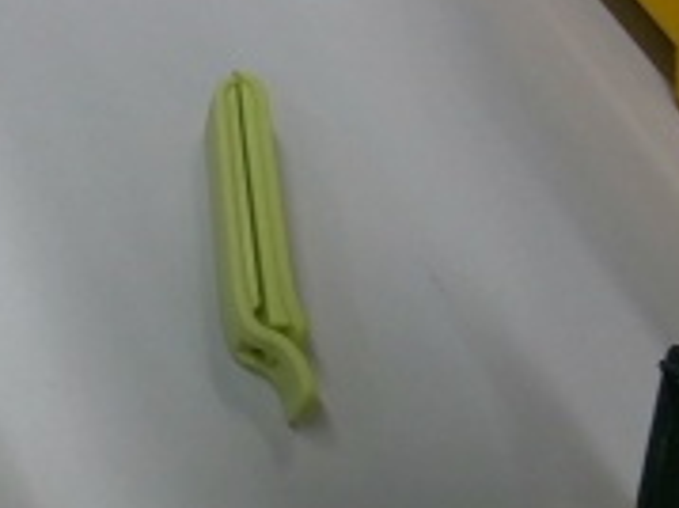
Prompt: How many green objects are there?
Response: Just one.

Prompt: Tell me how far into the scene point column 142, row 142 sits, measured from the camera. Give it in cm. Return JSON.
Response: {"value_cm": 16}

Prompt: Estimate the distance that separates point column 517, row 39 and the green clip seen at column 256, row 244. Give it in cm. Return JSON.
Response: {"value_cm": 9}

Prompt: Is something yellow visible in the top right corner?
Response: Yes, part of something yellow shows in the top right corner.

Prompt: From where the camera sits, does point column 517, row 39 lie nearer than point column 77, row 104? Return JSON.
Response: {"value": false}

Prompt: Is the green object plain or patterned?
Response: It is plain, with a solid green colour.

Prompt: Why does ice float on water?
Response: Ice floats because it is less dense than liquid water.

